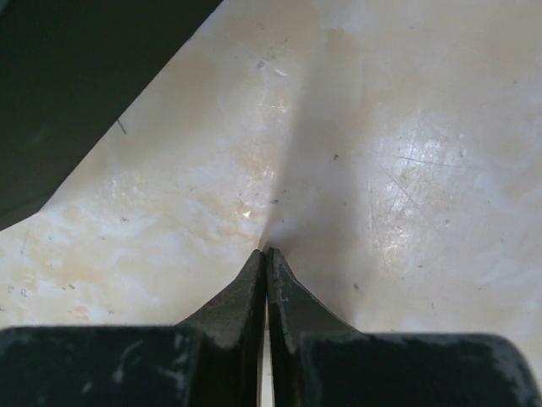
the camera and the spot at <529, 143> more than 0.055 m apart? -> yes
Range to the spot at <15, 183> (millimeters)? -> 119
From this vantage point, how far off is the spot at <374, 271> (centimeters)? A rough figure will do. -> 15
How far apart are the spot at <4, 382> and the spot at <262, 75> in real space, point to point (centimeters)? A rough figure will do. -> 12
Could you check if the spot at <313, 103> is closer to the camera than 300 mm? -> yes
